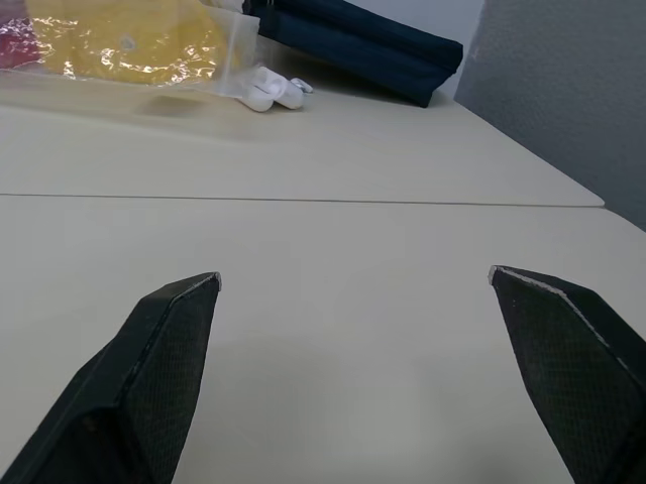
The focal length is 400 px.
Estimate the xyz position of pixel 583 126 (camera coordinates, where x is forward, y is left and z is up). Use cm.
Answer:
(48.2, -32.2, 14.3)

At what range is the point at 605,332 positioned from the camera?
6.5 cm

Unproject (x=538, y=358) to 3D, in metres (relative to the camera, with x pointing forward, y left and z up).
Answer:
(0.082, -0.045, -0.025)

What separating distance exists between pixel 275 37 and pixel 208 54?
139 millimetres

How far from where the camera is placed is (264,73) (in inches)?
14.07

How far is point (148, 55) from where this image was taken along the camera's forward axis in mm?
292

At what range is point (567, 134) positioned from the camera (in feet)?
1.646

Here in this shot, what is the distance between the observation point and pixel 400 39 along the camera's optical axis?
423 mm

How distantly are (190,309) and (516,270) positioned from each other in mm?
76

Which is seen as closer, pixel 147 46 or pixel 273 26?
pixel 147 46

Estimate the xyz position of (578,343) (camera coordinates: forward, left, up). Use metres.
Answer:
(0.069, -0.045, -0.018)

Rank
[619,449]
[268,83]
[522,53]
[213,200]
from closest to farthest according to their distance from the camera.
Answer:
1. [619,449]
2. [213,200]
3. [268,83]
4. [522,53]

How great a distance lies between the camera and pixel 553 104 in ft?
1.700

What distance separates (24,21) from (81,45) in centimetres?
3.8

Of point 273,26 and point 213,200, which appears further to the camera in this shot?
point 273,26

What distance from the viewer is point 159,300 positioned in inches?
2.97

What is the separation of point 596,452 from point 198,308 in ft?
0.259

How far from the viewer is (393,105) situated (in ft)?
1.589

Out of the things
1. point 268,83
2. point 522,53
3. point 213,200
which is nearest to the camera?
point 213,200

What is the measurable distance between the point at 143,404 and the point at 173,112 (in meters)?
0.317

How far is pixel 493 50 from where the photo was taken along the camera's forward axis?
59.8 cm

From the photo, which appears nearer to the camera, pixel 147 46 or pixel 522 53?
pixel 147 46

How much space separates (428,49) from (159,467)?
1.536ft
